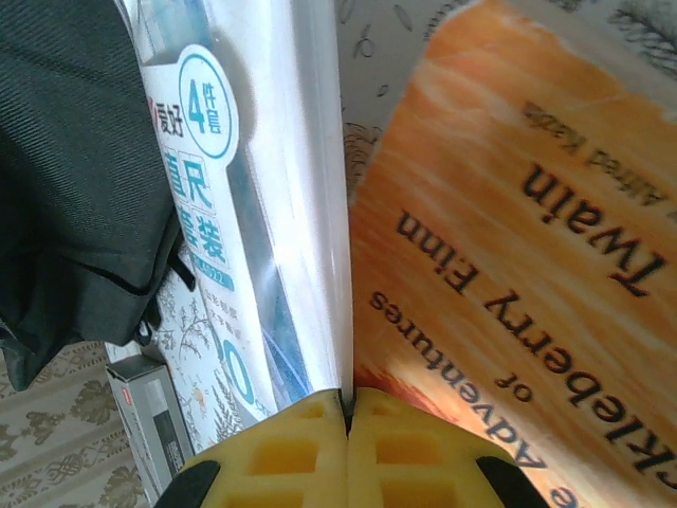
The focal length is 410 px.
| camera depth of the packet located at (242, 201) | 10 cm |
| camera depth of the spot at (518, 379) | 8 cm |
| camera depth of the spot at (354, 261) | 10 cm |
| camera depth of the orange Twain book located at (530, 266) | 8 cm |
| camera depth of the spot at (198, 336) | 28 cm |
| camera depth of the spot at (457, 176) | 8 cm |
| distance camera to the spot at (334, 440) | 7 cm |
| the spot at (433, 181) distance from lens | 8 cm |
